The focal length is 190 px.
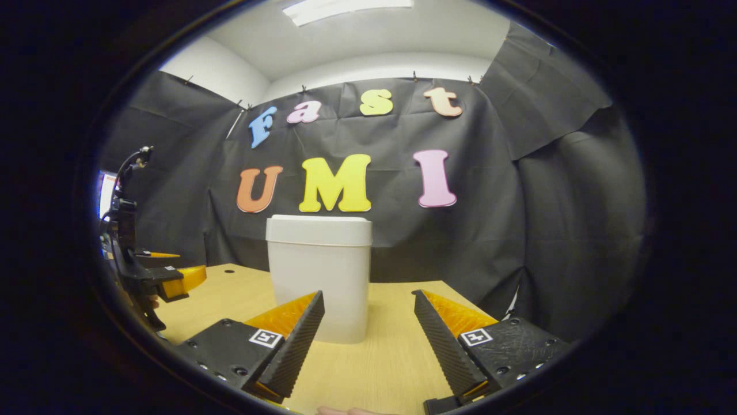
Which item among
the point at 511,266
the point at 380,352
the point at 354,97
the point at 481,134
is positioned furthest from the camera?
the point at 354,97

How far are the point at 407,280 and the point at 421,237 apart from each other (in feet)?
0.77

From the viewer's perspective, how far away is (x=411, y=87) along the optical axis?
0.89m

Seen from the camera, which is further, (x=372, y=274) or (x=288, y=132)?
(x=288, y=132)

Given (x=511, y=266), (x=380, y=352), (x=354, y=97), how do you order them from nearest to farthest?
(x=380, y=352) < (x=511, y=266) < (x=354, y=97)

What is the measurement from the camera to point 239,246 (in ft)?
2.84

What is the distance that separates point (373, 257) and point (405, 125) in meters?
0.77

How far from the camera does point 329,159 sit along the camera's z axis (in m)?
0.88

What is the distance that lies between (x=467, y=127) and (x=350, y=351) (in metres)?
1.09

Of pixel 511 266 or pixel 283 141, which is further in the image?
pixel 283 141

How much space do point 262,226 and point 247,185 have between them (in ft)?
1.03

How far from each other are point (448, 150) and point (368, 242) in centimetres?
71.4

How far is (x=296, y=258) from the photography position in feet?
0.96

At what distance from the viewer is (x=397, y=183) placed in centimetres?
82.1

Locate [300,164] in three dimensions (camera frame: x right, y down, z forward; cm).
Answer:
(-37.0, -29.3, 89.7)

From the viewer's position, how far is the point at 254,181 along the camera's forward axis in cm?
91.8

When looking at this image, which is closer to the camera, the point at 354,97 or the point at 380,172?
the point at 380,172

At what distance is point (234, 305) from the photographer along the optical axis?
38.6 centimetres

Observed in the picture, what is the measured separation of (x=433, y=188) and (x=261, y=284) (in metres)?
0.88

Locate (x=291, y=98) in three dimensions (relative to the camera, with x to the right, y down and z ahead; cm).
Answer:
(-57.5, -94.4, 100.3)

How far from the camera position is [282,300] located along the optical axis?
0.30m

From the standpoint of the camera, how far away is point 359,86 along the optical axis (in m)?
0.95

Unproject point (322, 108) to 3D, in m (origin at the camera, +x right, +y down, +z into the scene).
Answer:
(-0.298, -0.736, 0.945)
